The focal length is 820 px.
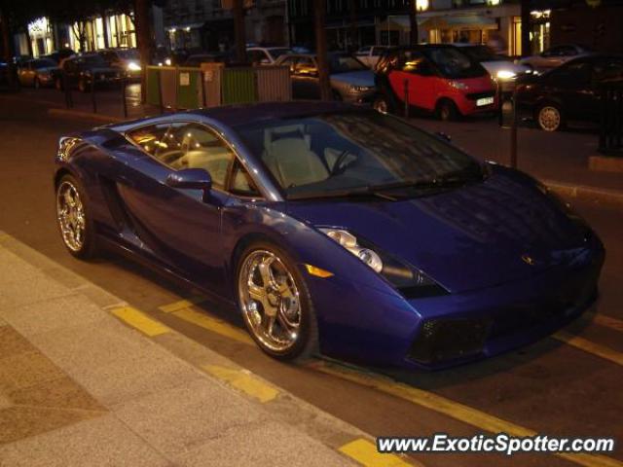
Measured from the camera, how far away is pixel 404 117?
58.6 ft

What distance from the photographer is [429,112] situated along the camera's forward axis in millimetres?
18094

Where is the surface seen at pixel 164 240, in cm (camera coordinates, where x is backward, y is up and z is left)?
(-571, -5, 103)

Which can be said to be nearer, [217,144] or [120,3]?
[217,144]

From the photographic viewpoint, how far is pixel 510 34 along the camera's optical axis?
47500 mm

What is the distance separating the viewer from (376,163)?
5266 mm

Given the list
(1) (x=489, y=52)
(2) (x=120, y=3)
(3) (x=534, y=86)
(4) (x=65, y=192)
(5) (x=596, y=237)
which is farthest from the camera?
(2) (x=120, y=3)

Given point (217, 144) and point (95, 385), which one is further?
point (217, 144)

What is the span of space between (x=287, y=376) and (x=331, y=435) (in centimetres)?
99

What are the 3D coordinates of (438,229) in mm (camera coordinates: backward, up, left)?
(-4410, 24, -685)

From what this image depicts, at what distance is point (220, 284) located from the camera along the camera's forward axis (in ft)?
16.9

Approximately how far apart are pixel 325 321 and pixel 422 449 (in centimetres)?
91

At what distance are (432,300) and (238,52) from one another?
736 inches

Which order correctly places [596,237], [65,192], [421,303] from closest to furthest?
[421,303] < [596,237] < [65,192]

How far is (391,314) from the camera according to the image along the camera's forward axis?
13.2 ft

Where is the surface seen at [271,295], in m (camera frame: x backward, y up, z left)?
(-4.74, -0.36, 0.23)

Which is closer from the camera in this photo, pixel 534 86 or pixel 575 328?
pixel 575 328

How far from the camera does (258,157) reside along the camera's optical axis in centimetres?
507

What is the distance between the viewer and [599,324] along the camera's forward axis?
5.21 metres

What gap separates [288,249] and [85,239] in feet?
9.97

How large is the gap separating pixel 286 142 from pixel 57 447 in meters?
2.48

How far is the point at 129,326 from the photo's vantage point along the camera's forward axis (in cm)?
518

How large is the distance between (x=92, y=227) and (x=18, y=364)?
2.33 m
